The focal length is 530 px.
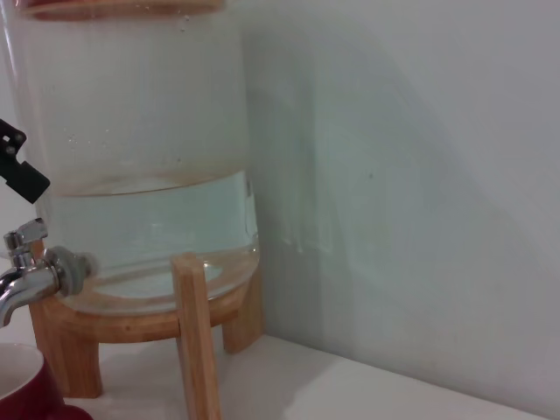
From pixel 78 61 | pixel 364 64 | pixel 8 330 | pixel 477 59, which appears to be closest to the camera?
pixel 78 61

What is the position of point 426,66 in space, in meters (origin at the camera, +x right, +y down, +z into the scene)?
(0.098, -0.103, 0.373)

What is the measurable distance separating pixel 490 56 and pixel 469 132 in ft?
0.168

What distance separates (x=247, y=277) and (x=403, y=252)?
0.432 ft

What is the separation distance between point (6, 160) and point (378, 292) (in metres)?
0.293

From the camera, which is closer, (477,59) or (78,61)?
(78,61)

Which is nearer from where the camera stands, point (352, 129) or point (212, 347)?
point (212, 347)

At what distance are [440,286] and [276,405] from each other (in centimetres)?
16.1

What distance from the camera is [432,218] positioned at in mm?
403

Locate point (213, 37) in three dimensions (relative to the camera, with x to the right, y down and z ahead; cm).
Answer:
(-4.6, -11.2, 33.9)

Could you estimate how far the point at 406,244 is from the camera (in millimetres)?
421

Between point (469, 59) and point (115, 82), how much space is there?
0.749 feet

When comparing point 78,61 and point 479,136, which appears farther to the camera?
point 479,136

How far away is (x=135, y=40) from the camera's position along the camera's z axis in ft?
1.031

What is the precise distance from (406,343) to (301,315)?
0.339ft

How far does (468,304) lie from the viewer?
1.335 feet

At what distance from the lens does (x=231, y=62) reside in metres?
0.356

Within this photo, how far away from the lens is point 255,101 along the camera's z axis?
1.512ft

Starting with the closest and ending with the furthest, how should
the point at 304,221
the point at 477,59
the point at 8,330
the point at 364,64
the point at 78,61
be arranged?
1. the point at 78,61
2. the point at 477,59
3. the point at 364,64
4. the point at 304,221
5. the point at 8,330

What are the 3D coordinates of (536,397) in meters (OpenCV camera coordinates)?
(0.186, 0.137, 0.398)

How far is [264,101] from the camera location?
0.456 metres

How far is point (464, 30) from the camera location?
0.353m

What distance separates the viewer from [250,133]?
47.5cm
